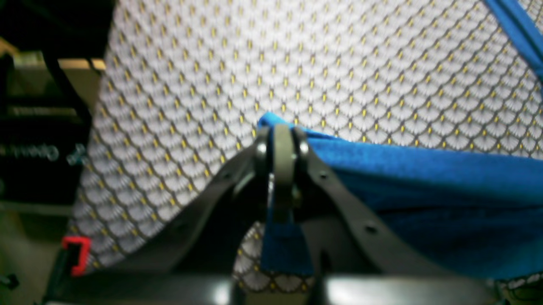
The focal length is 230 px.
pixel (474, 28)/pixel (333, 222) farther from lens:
Pixel (474, 28)
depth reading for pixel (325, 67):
34.3 cm
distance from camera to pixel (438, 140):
32.8 cm
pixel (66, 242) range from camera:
27.8 cm
